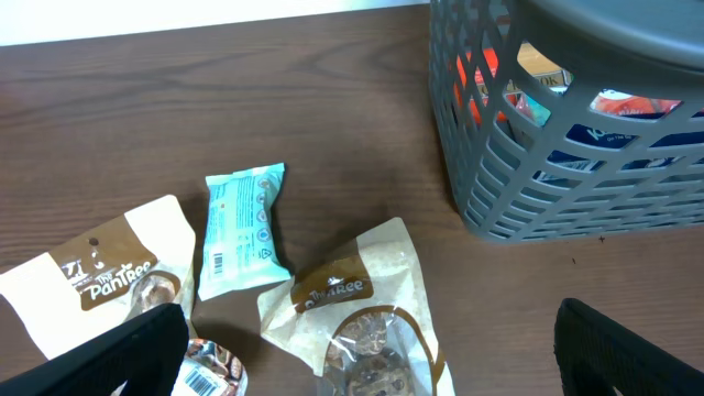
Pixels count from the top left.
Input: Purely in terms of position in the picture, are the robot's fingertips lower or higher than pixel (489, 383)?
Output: higher
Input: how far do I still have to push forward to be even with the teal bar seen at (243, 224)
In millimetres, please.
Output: 220 mm
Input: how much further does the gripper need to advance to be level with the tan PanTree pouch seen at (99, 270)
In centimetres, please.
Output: 18.2 cm
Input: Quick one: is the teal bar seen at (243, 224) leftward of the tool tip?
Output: yep
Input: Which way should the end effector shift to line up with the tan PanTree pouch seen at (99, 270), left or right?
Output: left
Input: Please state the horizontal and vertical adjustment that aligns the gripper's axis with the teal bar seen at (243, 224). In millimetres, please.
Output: left: 104 mm, then down: 98 mm
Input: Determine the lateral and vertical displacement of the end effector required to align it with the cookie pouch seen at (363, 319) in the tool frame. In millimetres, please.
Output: right: 8 mm, then down: 138 mm
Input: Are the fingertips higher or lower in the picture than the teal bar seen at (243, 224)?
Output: lower
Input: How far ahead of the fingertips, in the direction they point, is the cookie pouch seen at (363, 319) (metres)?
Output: 0.141 m
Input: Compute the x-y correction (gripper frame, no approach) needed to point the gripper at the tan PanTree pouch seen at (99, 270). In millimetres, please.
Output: left: 225 mm, then down: 122 mm
